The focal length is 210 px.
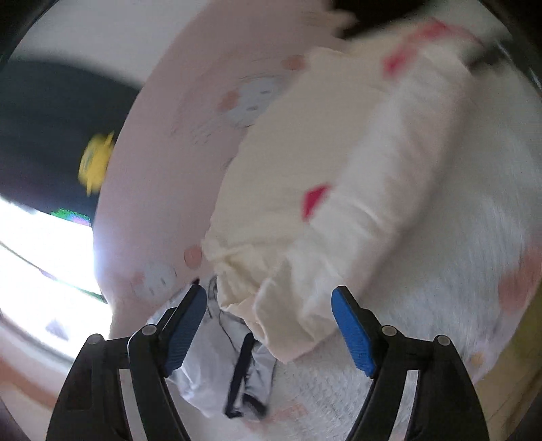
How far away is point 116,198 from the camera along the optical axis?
1.495 feet

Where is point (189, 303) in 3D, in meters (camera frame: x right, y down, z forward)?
(-0.037, 0.035, 0.088)

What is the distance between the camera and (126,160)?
43.5 centimetres

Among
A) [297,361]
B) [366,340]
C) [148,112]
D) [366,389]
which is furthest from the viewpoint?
[148,112]

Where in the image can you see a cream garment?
[338, 187]

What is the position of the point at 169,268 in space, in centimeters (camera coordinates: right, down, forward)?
(-28.2, 11.3, 53.9)

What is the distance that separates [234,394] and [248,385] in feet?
0.072

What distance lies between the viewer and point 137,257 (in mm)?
515

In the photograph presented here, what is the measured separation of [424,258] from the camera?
0.186 m

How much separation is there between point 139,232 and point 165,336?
0.539 m

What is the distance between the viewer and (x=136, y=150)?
435 millimetres

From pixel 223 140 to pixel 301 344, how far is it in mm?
460

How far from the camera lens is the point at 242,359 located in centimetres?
22.4

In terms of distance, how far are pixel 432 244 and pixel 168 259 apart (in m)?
0.585

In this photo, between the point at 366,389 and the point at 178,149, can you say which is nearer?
the point at 366,389

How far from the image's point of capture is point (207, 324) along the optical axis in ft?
0.916

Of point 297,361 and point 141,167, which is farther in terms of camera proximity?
point 141,167

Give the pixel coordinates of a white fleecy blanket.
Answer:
(423, 288)

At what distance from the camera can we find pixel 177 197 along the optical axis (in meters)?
0.495
